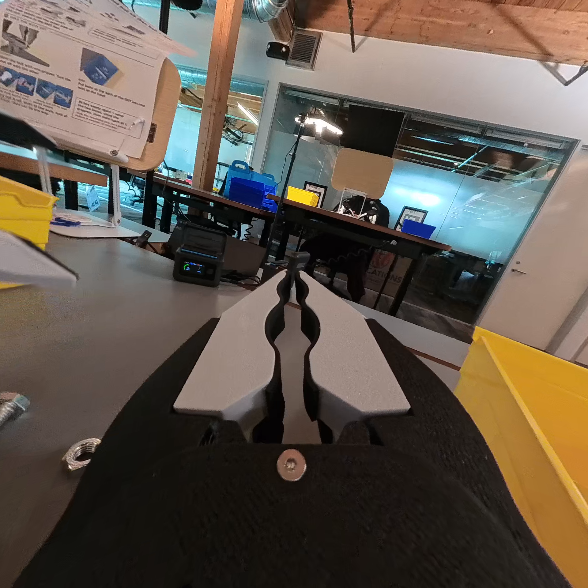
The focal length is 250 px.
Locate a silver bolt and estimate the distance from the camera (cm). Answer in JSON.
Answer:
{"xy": [13, 410], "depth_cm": 14.8}

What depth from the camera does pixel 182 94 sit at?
4222 millimetres

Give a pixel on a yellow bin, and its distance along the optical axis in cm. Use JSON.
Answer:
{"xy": [525, 429], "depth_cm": 11.3}

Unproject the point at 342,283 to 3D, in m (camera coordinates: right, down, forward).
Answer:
(0.692, -0.156, 3.541)

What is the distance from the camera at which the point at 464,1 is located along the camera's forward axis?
2.70m

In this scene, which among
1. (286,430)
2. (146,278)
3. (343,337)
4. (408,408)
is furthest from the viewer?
(146,278)

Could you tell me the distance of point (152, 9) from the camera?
3.51 m

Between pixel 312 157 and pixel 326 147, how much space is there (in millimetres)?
232

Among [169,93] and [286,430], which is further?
[169,93]

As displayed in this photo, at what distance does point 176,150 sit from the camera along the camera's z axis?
426.2 centimetres

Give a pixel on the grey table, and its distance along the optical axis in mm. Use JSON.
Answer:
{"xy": [111, 334], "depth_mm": 243}

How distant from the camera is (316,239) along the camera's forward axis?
71.50 inches

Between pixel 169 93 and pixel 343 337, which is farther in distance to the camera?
pixel 169 93

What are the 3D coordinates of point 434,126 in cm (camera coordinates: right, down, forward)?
(182.0, -218.2, 320.4)

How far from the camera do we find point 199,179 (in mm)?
2748

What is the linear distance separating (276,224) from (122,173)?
1.70 metres

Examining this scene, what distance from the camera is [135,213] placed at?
13.624 ft

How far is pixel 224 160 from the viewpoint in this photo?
410.5 cm

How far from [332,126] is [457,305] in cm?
323.8

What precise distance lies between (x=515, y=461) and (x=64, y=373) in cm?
28.6

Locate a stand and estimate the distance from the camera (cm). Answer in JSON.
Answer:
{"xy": [116, 196], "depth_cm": 55.1}

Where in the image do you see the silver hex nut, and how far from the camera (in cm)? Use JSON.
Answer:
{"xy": [79, 458], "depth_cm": 14.0}
